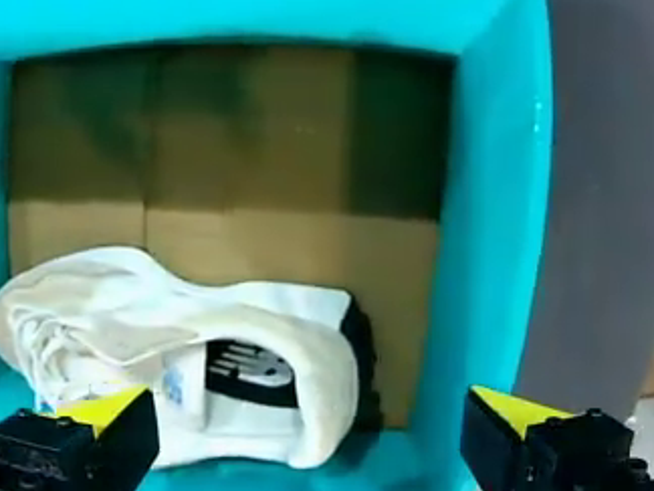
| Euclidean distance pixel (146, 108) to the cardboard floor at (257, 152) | 9.1 cm |
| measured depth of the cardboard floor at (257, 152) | 28.3 cm |
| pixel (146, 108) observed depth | 27.9 cm |
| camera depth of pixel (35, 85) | 27.6 cm |
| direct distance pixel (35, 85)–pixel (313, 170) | 24.7 cm |
